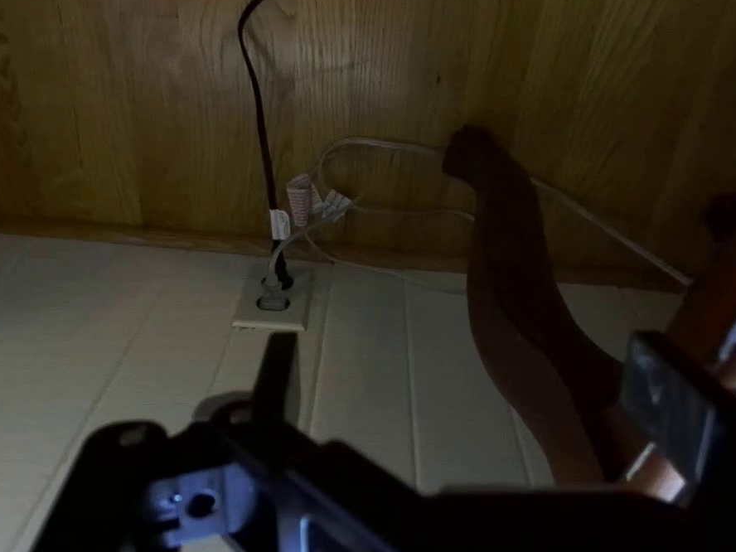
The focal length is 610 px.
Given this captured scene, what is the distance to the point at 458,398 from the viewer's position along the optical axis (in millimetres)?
508

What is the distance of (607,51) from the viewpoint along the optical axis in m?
0.572

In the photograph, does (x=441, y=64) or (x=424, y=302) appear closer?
(x=441, y=64)

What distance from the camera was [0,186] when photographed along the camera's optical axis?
2.151 ft

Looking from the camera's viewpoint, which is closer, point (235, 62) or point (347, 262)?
point (235, 62)

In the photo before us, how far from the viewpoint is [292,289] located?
61.3 cm

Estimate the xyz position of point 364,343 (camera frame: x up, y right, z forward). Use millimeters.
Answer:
(-62, -4, 558)

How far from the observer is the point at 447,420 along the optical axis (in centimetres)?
48.4

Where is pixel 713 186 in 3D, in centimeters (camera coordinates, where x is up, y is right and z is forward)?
(9.2, 35.7, 64.0)

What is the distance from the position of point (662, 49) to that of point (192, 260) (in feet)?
1.662

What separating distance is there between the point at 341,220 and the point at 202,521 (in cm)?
55.7

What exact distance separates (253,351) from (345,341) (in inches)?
3.31

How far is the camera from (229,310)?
1.903 ft

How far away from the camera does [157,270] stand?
2.056 ft

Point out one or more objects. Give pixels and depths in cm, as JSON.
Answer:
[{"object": "wood floor", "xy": [91, 100], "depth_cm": 60.3}, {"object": "pale wall", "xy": [41, 348], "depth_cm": 50.8}]

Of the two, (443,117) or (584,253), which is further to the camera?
(584,253)

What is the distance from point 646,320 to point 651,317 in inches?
0.42

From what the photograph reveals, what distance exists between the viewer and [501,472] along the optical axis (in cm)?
44.6
